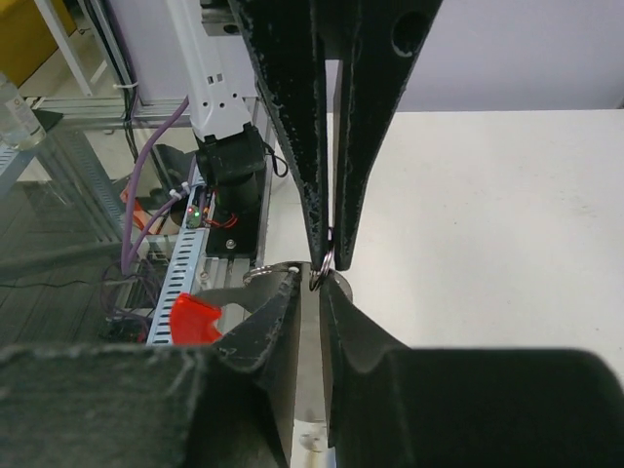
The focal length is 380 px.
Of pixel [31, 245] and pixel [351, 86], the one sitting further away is pixel [31, 245].
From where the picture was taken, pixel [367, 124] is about 10 cm away.
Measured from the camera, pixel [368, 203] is 57 cm away.
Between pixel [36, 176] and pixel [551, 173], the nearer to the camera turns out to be pixel [551, 173].
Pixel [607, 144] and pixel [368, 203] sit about 45 cm from each other.
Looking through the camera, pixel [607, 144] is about 66 cm away.
